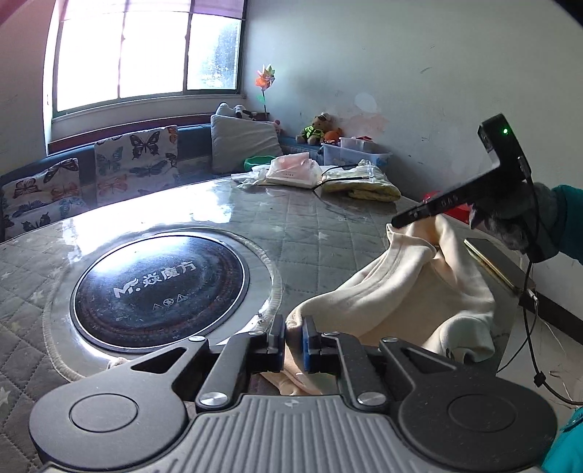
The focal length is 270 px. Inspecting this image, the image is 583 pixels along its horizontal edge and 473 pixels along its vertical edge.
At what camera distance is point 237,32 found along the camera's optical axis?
222.8 cm

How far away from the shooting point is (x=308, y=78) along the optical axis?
1949mm

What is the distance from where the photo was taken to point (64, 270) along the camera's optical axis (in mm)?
288

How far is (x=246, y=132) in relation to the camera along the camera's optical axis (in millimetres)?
1925

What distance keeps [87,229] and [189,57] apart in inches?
106.45

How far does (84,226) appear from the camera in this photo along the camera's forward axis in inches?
15.93

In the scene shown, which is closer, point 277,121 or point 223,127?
point 223,127

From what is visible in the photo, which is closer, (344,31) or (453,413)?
(453,413)

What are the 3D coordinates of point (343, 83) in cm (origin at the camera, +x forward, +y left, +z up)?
(173.8, -38.3, 131.6)

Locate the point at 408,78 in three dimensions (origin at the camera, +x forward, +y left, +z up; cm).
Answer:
(137.1, -75.1, 116.0)

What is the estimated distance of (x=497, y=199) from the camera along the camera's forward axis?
0.23 meters

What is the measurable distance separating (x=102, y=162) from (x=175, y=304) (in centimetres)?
165.7

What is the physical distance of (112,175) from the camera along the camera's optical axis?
1.38m

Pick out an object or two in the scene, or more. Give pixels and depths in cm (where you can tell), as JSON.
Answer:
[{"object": "quilted table", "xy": [292, 226], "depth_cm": 44.3}, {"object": "cream garment", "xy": [408, 287]}]

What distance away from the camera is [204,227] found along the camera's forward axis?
423mm

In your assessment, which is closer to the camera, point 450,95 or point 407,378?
point 407,378

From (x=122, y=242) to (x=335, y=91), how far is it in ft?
6.60

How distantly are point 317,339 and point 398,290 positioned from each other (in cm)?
13.3
